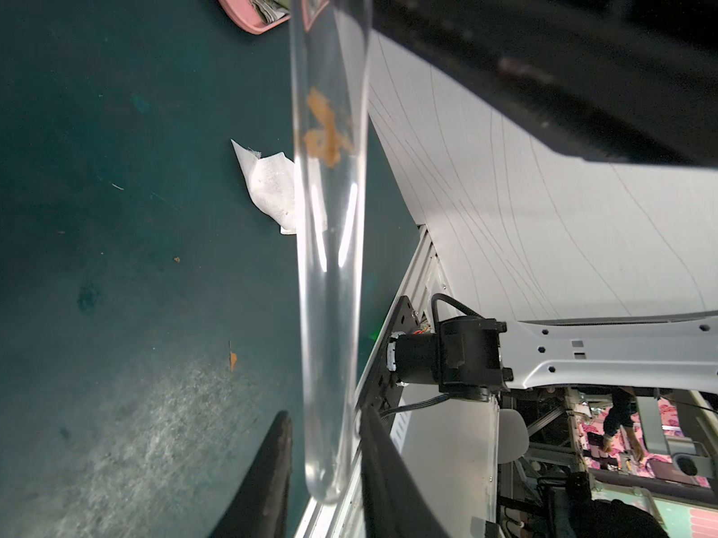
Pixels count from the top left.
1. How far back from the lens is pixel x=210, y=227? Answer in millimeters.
Approximately 232 millimeters.
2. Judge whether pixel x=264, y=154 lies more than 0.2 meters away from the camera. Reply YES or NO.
YES
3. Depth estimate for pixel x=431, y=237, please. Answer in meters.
Depth: 0.661 meters.
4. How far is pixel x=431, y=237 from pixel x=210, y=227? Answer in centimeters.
That's roughly 50.9 centimeters.
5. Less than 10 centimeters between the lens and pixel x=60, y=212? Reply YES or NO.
NO
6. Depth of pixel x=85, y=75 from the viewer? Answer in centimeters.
17.2 centimeters from the camera.
